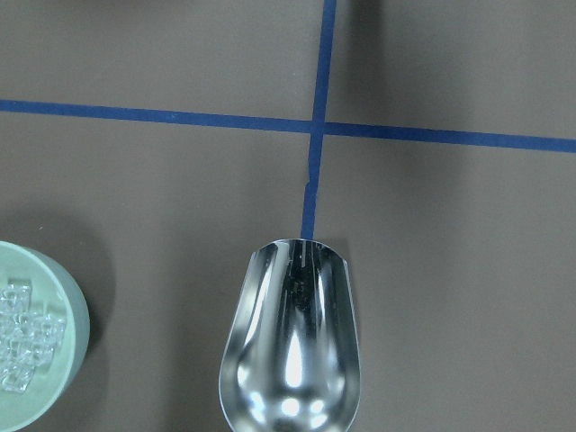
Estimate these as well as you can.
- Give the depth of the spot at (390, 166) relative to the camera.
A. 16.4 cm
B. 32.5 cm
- B
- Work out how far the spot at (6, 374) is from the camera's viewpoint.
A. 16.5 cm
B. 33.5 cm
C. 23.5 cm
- B
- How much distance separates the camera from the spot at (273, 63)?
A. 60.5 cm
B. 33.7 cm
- B
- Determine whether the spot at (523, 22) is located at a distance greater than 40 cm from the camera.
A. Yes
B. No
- B
